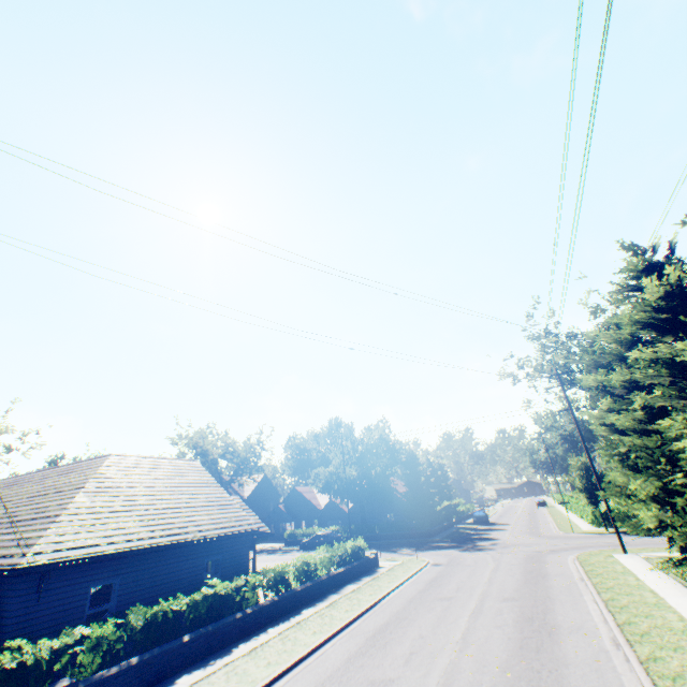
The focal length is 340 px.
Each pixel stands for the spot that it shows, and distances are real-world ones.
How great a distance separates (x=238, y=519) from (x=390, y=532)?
26.5 meters

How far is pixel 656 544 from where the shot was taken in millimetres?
22031

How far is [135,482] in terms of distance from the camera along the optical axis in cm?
1698

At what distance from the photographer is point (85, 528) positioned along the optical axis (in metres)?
12.7

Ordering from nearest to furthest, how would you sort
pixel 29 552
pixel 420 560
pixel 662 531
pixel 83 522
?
1. pixel 29 552
2. pixel 83 522
3. pixel 662 531
4. pixel 420 560

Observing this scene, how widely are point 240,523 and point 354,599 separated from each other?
6910 millimetres

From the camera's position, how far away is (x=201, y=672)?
33.7 ft

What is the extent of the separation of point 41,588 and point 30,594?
0.89ft

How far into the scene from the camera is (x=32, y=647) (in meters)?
8.40

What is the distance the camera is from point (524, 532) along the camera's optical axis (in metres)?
34.2

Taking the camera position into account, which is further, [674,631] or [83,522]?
[83,522]

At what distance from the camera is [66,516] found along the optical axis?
12.7 meters

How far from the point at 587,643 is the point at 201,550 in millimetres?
14820

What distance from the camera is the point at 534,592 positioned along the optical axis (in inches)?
591

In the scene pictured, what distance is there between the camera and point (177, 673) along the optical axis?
10367 millimetres

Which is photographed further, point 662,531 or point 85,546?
point 662,531

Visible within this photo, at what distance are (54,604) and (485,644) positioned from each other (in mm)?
13406

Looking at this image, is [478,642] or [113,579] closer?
[478,642]

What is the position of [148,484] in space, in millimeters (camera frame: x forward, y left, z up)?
(17391, 9864, -7146)

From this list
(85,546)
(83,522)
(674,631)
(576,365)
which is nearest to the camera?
(674,631)

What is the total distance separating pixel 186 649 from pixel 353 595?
28.6 feet

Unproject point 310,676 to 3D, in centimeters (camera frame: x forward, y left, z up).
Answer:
(956, 91, -928)

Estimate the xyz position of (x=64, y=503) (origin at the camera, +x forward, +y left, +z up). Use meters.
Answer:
(13.66, 11.08, -6.38)
